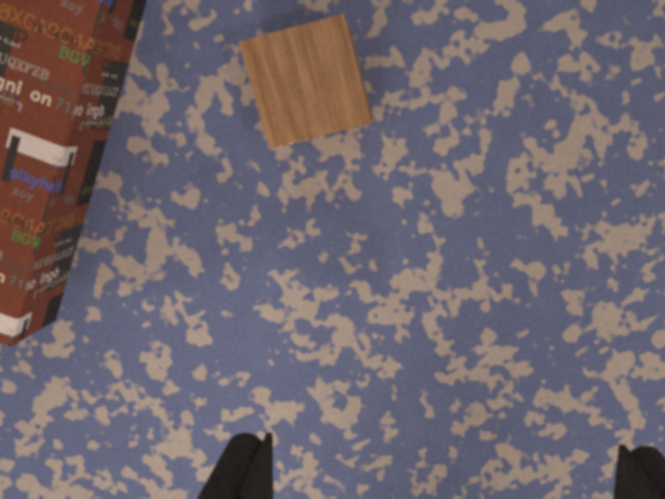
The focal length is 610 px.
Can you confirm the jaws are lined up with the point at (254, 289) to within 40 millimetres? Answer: No.
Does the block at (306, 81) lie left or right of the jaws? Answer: Left.
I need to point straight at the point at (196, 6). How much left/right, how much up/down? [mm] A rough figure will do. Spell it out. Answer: Left eighty-eight millimetres / up one hundred eighteen millimetres.
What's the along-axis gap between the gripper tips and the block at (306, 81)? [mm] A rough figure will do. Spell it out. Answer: Ninety-seven millimetres.
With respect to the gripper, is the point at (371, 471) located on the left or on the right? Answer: Left.
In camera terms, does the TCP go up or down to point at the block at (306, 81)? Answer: Up.
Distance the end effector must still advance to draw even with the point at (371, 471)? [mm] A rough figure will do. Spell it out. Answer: One hundred thirty-five millimetres.
